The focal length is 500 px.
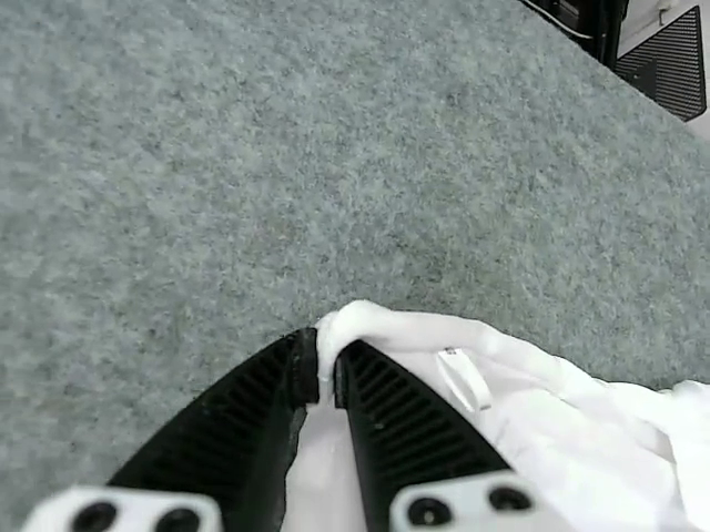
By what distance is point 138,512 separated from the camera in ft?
0.23

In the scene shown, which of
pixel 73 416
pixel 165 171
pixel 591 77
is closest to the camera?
pixel 73 416

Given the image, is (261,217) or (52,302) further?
(261,217)

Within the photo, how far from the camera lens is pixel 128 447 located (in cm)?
13.2

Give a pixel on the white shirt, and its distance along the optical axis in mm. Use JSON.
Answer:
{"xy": [521, 399], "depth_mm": 158}

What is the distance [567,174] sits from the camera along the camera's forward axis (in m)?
0.21

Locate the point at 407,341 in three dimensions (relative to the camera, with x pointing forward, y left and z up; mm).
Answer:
(144, -19, -23)

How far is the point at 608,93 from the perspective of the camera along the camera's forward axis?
23.7cm

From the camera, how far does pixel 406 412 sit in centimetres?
10.1

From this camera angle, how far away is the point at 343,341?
0.13 metres

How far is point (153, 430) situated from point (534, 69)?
8.22 inches

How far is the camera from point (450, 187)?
0.19 m

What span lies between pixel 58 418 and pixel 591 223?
0.20 meters

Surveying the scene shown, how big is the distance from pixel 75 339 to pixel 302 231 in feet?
0.24

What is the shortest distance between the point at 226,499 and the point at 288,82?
143 mm

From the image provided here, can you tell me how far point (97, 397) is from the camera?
13.3cm

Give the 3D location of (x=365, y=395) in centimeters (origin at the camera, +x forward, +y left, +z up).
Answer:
(11.0, -0.5, -2.9)

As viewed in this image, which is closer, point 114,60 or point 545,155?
point 114,60
